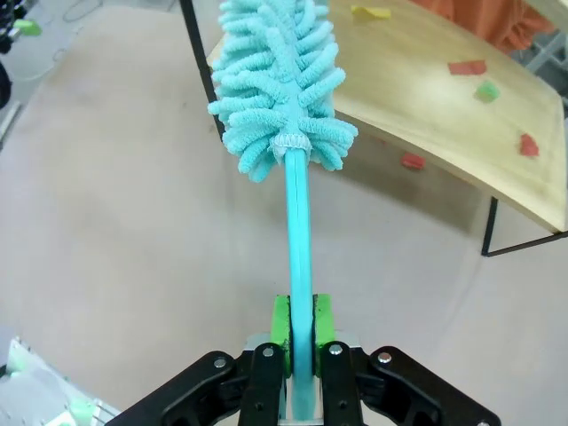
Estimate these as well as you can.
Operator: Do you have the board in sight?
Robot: yes
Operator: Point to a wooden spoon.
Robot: wooden spoon not visible
